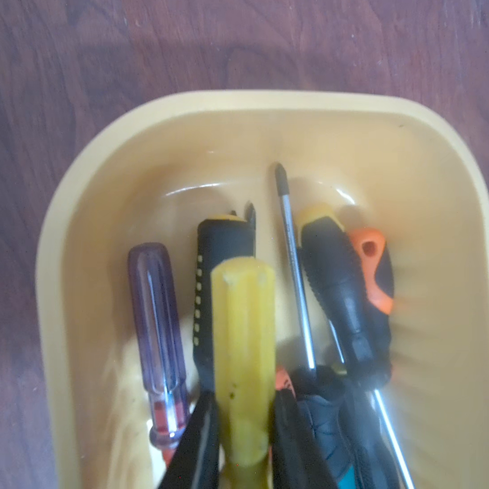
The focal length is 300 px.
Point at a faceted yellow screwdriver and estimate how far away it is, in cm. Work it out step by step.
Pixel: (232, 339)
Opposite edges: (215, 373), (274, 372)
Apparent size = √((274 - 215)² + (373 - 372)²) = 59 px
Actual size ≈ 1.4 cm
Depth = focal length × actual size / apparent size = 300 × 1.4 / 59 = 7.1 cm
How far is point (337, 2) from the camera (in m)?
0.179
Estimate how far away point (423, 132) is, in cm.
12.1
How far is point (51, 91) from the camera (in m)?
0.136
